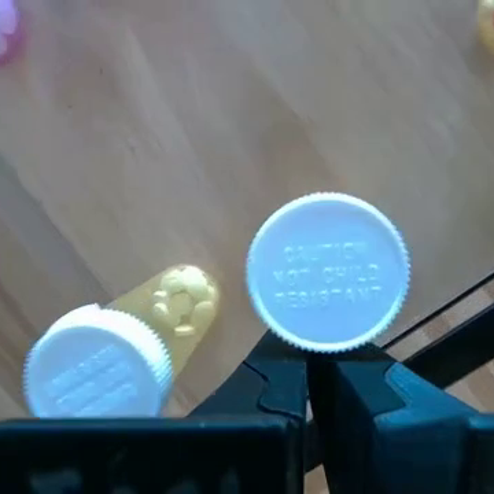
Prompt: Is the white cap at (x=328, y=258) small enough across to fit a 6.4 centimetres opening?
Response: Yes

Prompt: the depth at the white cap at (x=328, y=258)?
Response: Around 7.3 centimetres

